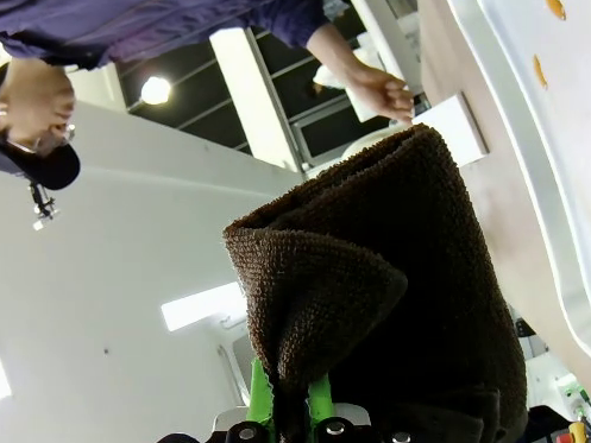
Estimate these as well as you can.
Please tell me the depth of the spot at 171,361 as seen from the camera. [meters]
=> 2.61
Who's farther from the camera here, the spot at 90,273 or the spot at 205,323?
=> spot at 205,323
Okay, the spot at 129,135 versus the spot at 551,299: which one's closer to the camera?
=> spot at 551,299
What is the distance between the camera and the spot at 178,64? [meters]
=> 6.42
